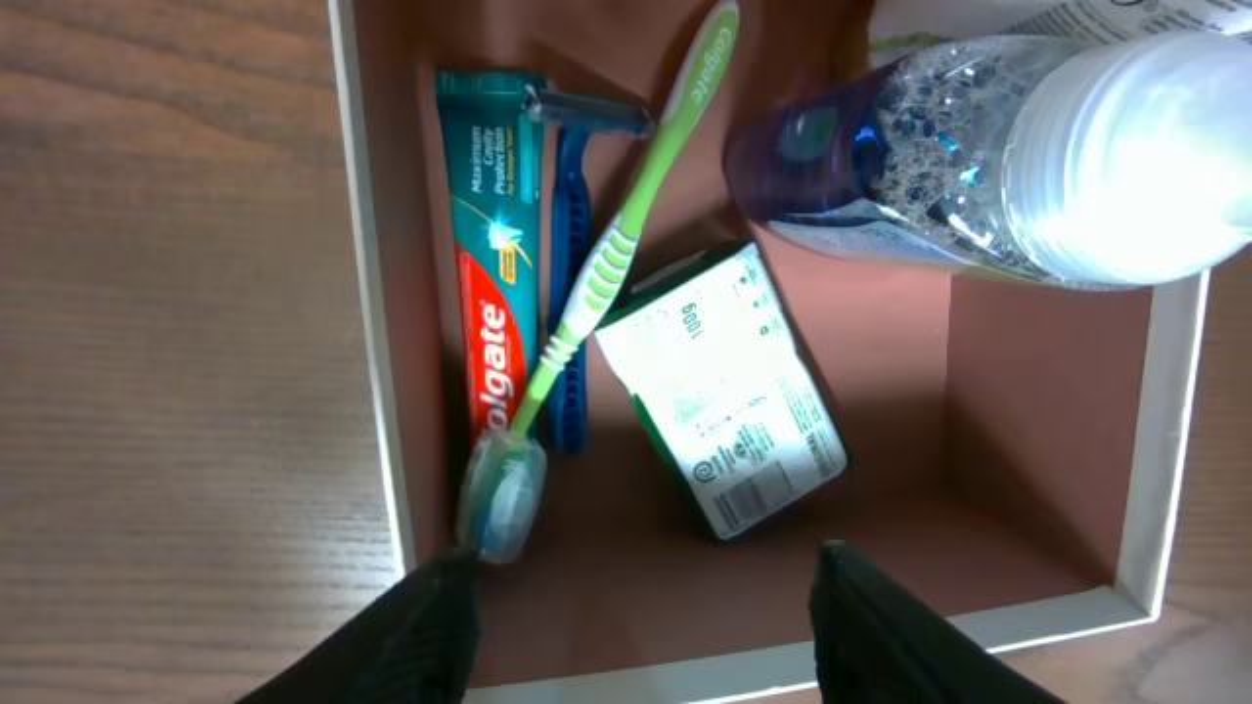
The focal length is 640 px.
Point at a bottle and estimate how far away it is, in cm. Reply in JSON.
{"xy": [1031, 157], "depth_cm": 11.0}
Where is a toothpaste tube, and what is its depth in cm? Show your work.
Pixel: (493, 137)
Endpoints: (491, 73), (491, 427)
Size in pixels = 427 - 73 = 354 px
Physical size ~ 10.8 cm
Depth = focal length * physical size / size in pixels = 640 * 10.8 / 354 = 19.5 cm
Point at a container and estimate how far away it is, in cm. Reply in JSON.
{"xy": [1010, 388], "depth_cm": 21.0}
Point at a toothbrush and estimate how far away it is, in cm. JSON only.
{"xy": [597, 284], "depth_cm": 18.6}
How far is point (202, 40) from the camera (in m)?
0.184
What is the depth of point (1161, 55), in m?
0.099
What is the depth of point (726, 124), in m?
0.212
